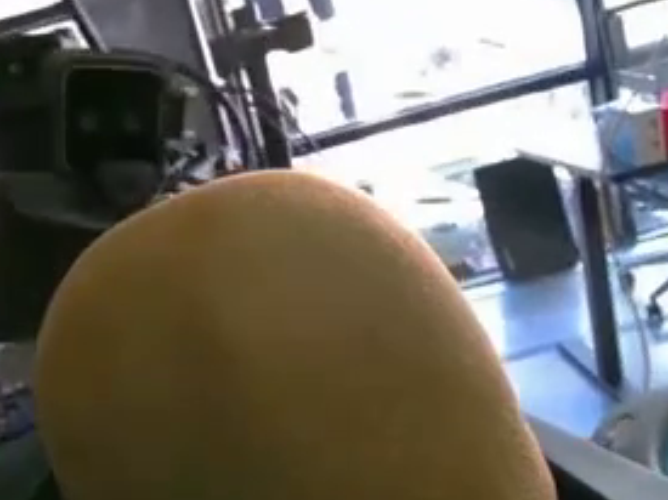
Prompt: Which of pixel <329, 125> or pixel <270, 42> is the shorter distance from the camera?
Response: pixel <270, 42>

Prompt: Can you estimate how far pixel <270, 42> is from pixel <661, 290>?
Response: about 2.46 m

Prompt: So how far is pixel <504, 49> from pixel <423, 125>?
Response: about 0.48 m

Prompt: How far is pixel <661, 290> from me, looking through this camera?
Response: about 3.24 m

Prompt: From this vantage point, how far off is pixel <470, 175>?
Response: about 3.84 m

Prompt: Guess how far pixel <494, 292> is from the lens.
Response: about 3.76 m

